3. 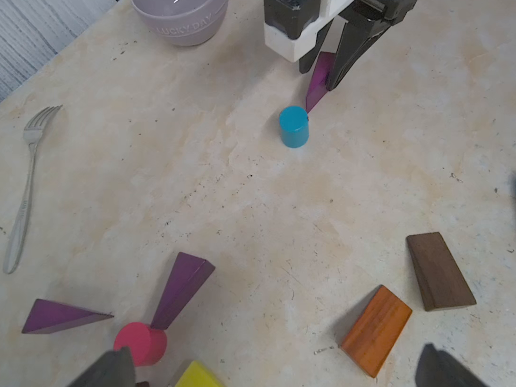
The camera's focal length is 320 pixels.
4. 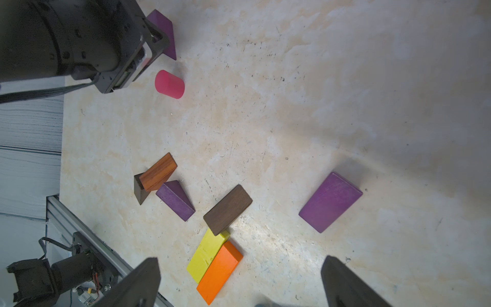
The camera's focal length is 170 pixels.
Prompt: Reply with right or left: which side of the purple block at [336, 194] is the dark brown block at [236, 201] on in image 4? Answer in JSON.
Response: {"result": "left"}

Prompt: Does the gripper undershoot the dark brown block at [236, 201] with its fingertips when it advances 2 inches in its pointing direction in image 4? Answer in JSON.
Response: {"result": true}

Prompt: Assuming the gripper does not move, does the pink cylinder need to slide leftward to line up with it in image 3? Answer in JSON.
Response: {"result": false}

